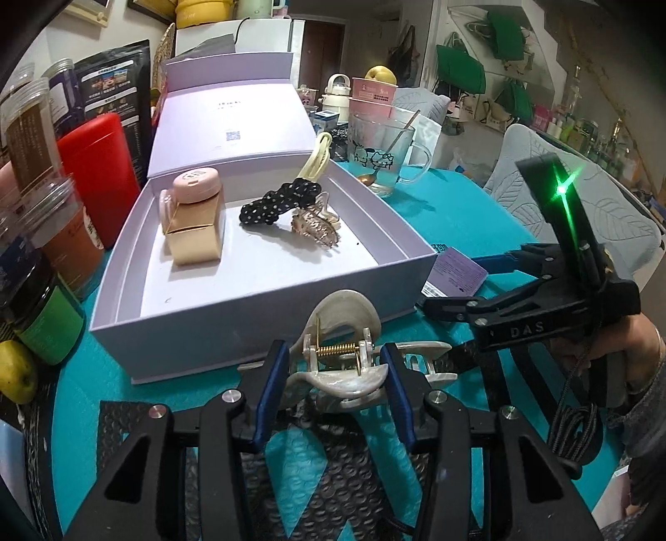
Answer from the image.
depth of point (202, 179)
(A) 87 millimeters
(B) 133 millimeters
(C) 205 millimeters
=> C
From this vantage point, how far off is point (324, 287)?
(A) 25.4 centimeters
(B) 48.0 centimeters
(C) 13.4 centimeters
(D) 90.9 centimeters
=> C
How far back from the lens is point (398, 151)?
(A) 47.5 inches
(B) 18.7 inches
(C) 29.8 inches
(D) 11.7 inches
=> D
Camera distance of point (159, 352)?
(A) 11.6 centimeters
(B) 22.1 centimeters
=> A
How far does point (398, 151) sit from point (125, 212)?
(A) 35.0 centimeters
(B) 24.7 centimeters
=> A
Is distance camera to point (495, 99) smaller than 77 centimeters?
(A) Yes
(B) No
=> B
